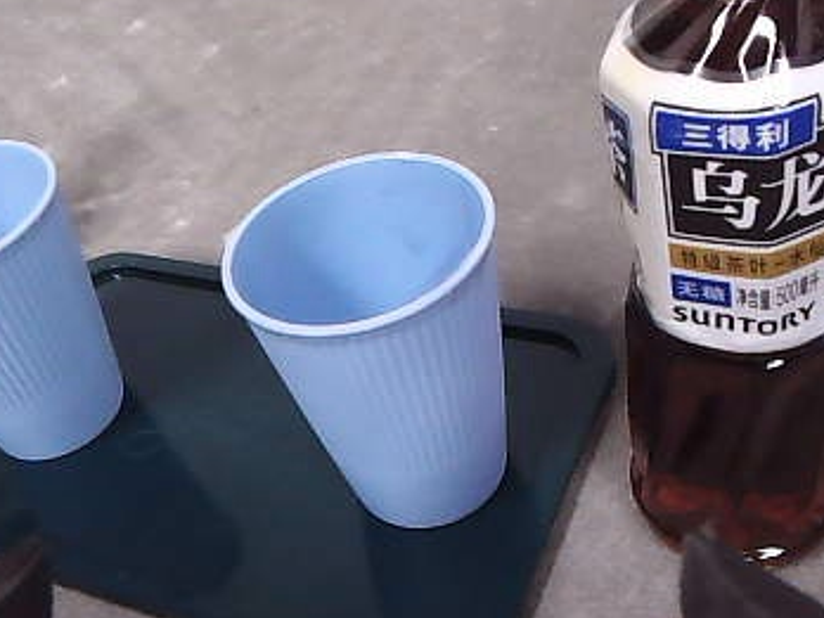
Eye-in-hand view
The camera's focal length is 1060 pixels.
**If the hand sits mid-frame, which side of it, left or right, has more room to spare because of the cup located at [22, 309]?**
right

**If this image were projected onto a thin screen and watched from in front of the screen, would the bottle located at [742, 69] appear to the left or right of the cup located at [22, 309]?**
right

